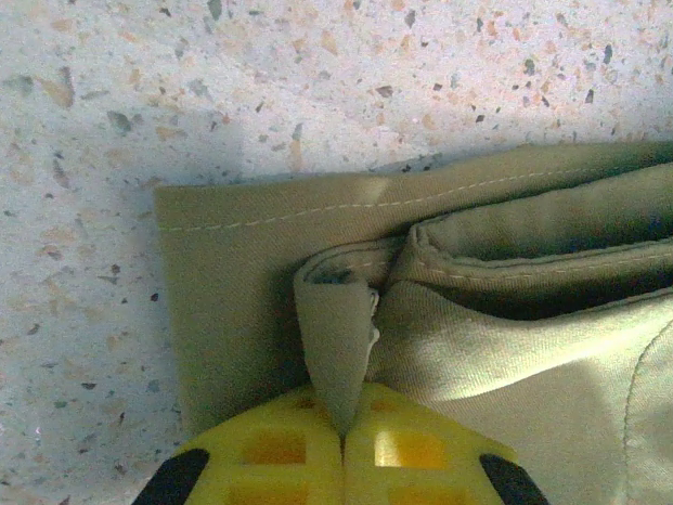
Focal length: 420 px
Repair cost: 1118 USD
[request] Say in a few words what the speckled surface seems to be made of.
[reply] Terrazzo or speckled stone
[request] What's the distance from my viewpoint to the olive skirt @ [499, 319]? A rough figure will do.
[reply] 8 cm
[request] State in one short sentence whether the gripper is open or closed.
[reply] The gripper is closed, pinching a fold of fabric.
[request] How far does point [28, 232] lie from the point of view of this shot? A rough figure will do.
[reply] 7 cm
[request] I need to know: is point [23, 418] nearer the camera than point [657, 288] is?
[reply] yes
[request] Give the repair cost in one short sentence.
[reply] The repair cost is 1118 USD.
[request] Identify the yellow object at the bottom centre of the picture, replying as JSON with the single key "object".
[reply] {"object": "gripper fingers"}
